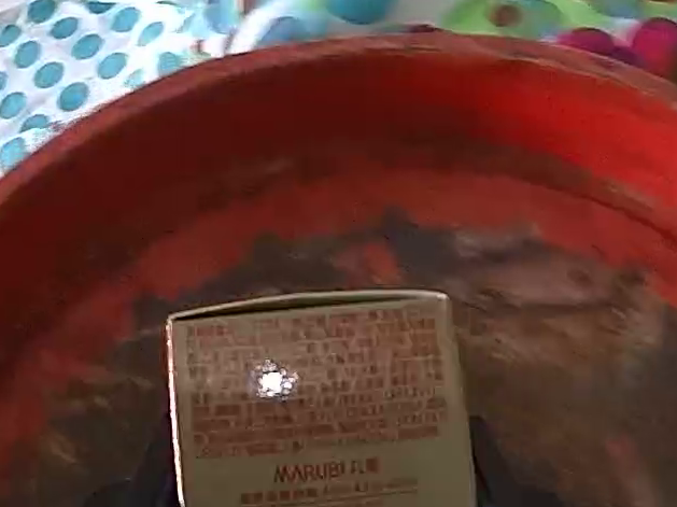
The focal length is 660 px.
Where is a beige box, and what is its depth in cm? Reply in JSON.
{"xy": [316, 410], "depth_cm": 9.4}
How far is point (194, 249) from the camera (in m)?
0.19
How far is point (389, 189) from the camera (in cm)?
19.7
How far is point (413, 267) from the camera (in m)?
0.19
